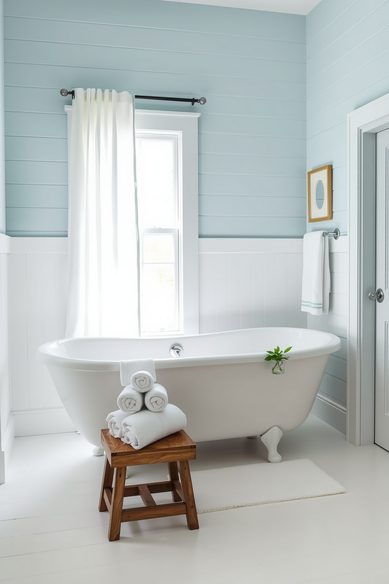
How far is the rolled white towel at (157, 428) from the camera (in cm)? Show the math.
Opposite edges: (121, 439), (182, 410)
Real span ≈ 28.0 cm
Span in pixels = √((182 - 121)² + (439 - 410)²) = 68 px
Focal length ≈ 490 px
Depth = focal length × real span / span in pixels = 490 × 28.0 / 68 = 201.8 cm
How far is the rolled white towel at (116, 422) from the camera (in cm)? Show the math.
Opposite edges: (121, 410), (113, 436)
Real span ≈ 12.1 cm
Span in pixels = √((121 - 113)² + (436 - 410)²) = 27 px
Depth = focal length × real span / span in pixels = 490 × 12.1 / 27 = 219.6 cm
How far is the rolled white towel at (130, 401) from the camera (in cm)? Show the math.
Opposite edges: (137, 391), (123, 412)
Real span ≈ 10.5 cm
Span in pixels = √((137 - 123)² + (412 - 391)²) = 25 px
Depth = focal length × real span / span in pixels = 490 × 10.5 / 25 = 205.8 cm
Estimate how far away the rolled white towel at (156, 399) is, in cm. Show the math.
Opposite edges: (155, 383), (155, 412)
Real span ≈ 12.4 cm
Span in pixels = 412 - 383 = 29 px
Depth = focal length × real span / span in pixels = 490 × 12.4 / 29 = 209.5 cm
